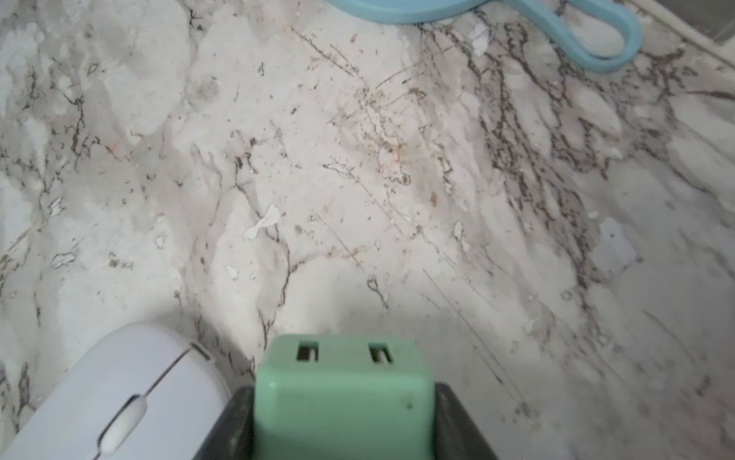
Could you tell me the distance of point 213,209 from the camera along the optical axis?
0.472 feet

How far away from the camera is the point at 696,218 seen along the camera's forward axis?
0.438 feet

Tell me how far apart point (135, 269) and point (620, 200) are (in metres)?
0.180

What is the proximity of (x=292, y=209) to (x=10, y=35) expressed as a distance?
18.5 cm

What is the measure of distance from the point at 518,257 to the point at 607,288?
28mm

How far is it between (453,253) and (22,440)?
0.480 ft

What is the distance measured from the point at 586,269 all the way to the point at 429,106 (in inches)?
3.01

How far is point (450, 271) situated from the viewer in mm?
134

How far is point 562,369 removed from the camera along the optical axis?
0.413 ft

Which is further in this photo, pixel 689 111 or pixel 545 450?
pixel 689 111

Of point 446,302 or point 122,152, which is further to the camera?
point 122,152

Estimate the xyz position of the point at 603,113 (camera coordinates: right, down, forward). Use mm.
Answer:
(86, -41, 143)

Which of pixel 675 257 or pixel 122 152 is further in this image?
pixel 122 152

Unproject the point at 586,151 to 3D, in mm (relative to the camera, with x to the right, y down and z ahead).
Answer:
(78, -27, 140)

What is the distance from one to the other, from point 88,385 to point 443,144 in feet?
0.465

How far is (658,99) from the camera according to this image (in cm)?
14.3

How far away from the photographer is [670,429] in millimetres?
121

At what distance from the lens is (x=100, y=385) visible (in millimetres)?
110

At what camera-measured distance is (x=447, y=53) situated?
6.01 inches

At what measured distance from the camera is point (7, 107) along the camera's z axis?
162mm

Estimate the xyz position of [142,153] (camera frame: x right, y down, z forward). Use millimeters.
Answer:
(-99, -31, 152)
